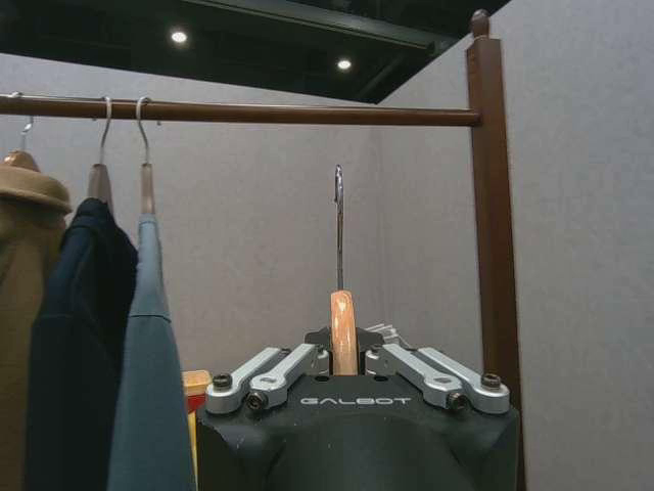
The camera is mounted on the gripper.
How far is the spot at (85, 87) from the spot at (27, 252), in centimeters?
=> 191 cm
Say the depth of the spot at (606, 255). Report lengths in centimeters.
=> 106 cm
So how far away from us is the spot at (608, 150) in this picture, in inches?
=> 42 in
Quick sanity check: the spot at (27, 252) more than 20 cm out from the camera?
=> yes
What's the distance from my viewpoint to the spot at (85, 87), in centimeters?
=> 196 cm
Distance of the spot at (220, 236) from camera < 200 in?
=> yes
